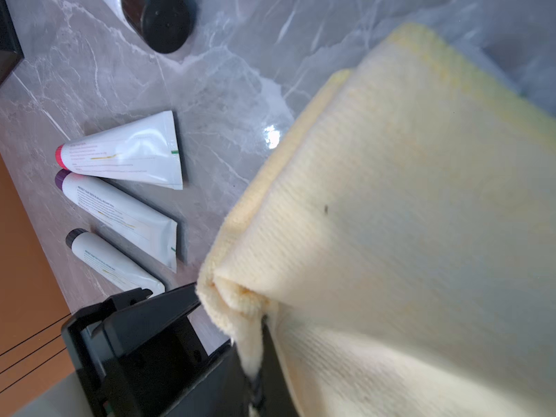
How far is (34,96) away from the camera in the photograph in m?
0.270

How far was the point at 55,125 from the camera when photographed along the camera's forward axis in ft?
0.858

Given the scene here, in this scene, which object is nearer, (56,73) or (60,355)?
(56,73)

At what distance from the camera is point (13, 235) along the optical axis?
0.502 metres

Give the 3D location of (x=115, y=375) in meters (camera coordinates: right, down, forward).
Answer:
(-0.084, 0.080, 0.114)

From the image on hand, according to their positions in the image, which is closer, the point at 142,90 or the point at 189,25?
the point at 189,25

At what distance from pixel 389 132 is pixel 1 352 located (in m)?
0.873

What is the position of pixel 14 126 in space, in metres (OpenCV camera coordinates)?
(-0.461, -0.134, 0.356)

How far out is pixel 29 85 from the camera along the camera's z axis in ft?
0.882

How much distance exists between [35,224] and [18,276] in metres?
0.137

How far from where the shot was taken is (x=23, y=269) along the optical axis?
1.699 ft

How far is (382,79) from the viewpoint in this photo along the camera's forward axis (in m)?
0.069

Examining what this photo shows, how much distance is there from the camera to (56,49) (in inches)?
8.08

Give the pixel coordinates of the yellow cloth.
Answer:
(397, 217)

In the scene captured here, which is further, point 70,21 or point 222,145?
point 70,21

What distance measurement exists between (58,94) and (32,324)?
0.624 meters

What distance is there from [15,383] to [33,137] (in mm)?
594

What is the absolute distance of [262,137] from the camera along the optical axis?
0.404ft
